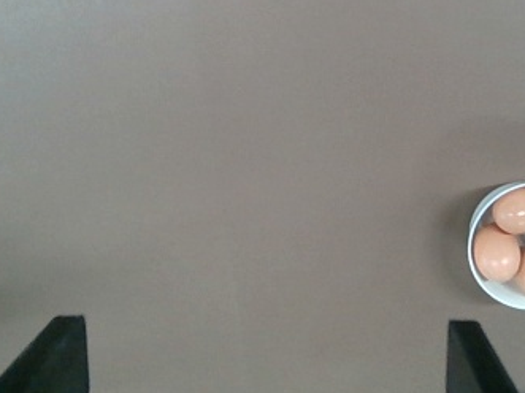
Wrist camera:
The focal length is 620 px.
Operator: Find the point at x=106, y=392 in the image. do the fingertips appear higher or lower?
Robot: Higher.
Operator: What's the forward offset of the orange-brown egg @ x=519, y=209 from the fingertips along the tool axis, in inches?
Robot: 14 in.
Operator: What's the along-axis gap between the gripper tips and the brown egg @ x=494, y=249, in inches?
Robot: 14 in.
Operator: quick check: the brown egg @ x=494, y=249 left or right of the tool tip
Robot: Right.
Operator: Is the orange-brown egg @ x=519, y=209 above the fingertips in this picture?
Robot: Yes.
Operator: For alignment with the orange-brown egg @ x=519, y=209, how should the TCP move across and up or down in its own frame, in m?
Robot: 0.19 m to the right, 0.07 m down.
